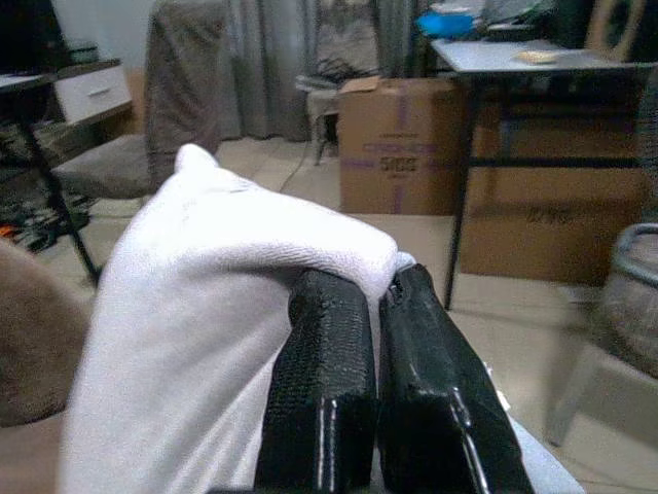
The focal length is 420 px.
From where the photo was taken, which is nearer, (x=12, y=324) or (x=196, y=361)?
(x=196, y=361)

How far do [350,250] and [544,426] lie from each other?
3.362 ft

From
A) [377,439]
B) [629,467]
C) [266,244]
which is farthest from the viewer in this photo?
[629,467]

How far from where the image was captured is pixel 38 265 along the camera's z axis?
0.561 metres

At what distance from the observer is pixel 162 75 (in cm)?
106.5

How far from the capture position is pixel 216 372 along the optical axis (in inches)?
3.95

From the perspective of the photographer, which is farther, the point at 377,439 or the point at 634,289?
the point at 634,289

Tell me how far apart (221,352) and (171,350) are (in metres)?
0.012

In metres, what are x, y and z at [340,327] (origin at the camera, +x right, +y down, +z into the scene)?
(0.001, 0.013, 0.068)

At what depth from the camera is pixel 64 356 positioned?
57.0 centimetres

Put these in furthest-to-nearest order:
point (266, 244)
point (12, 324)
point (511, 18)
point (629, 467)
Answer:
point (511, 18)
point (629, 467)
point (12, 324)
point (266, 244)

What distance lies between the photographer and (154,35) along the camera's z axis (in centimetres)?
100.1

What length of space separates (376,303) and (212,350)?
0.146 ft

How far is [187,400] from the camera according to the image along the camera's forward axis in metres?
0.098

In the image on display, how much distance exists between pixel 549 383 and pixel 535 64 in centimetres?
73.8

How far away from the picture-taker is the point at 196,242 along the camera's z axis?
103 mm

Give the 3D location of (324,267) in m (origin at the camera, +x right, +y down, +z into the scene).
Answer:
(-0.002, 0.004, 0.084)

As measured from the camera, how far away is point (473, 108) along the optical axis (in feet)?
3.120

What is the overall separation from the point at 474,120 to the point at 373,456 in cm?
100.9

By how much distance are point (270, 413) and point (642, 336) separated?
0.761 m

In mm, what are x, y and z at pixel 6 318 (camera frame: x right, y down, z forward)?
(-401, 90, 512)

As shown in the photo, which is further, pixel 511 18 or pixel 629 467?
pixel 511 18

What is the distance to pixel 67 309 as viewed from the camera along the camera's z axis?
579mm
